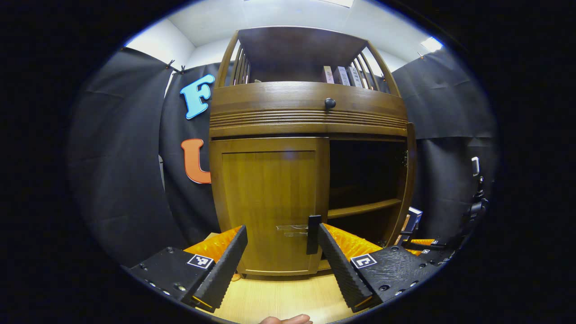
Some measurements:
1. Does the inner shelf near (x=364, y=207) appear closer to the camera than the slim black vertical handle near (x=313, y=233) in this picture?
No
